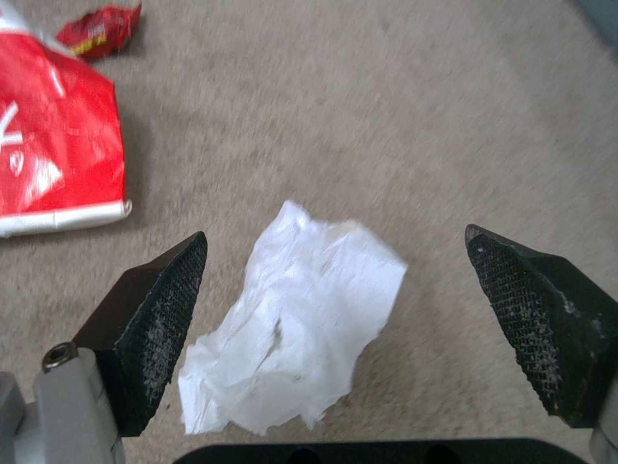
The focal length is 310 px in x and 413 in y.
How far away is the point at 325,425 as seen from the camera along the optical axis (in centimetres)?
20.7

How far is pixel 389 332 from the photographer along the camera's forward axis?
237 millimetres

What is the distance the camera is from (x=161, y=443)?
0.19 meters
